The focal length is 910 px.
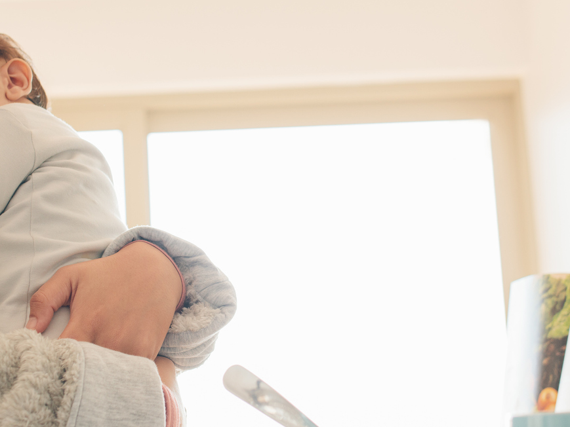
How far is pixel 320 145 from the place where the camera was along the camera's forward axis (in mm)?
3608

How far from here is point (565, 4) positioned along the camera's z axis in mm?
3184

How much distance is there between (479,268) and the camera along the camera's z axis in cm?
358

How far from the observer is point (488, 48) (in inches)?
140

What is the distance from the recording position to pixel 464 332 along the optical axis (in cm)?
351

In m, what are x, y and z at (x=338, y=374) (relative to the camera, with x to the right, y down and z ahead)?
(0.20, 0.61, 3.44)

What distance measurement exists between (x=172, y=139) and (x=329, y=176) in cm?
63

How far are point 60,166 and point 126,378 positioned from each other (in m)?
0.33

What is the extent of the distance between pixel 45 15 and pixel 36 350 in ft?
9.99

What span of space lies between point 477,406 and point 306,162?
113 centimetres

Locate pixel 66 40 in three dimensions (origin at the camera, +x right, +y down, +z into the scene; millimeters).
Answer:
(-827, -655, 3425)

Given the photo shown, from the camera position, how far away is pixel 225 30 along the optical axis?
3488mm

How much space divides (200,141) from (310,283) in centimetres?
70

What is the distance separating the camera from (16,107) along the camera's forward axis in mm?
916

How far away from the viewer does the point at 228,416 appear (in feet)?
11.0

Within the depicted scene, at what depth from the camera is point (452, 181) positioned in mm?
3657

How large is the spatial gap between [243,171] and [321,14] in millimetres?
679

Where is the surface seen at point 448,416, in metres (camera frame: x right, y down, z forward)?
(0.61, 0.75, 3.43)
